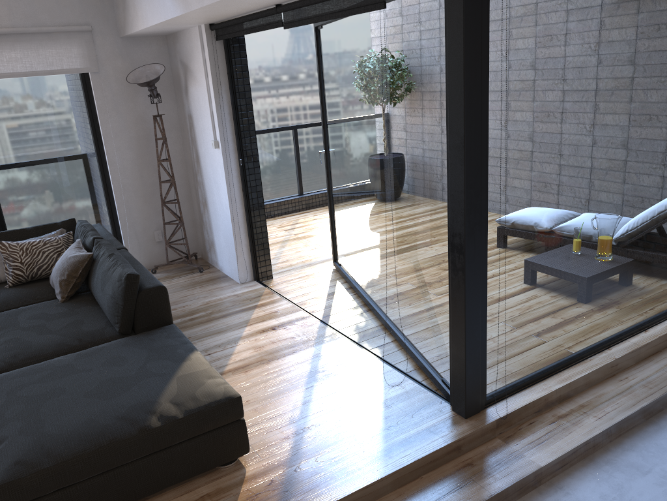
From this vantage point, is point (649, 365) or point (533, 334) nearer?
point (533, 334)

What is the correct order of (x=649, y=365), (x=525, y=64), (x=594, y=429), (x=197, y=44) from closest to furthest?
(x=525, y=64), (x=594, y=429), (x=649, y=365), (x=197, y=44)

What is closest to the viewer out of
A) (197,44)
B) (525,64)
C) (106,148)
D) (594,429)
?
(525,64)

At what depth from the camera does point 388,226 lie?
11.8 ft

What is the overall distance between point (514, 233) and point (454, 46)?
0.94m

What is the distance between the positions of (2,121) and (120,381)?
3.08m

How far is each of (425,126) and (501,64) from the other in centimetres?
48

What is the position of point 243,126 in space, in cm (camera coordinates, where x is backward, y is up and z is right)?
(-460, 105, -72)

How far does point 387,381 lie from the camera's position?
10.6 ft

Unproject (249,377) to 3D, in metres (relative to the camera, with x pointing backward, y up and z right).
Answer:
(-3.39, -0.69, -0.50)

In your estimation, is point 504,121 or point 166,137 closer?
point 504,121

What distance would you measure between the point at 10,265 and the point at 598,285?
387 cm

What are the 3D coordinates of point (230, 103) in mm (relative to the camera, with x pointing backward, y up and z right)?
(-4497, 1213, -804)

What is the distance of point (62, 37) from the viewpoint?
465cm

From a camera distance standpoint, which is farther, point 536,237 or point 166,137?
point 166,137

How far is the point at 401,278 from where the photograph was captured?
351 cm

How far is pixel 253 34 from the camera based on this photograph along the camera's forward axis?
131 feet

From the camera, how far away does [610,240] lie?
3.20m

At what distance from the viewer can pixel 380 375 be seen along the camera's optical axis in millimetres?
3297

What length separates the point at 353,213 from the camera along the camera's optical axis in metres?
4.36

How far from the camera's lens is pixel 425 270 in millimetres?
3110

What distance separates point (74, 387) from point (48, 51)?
3.17 meters

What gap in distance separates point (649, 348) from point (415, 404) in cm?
154
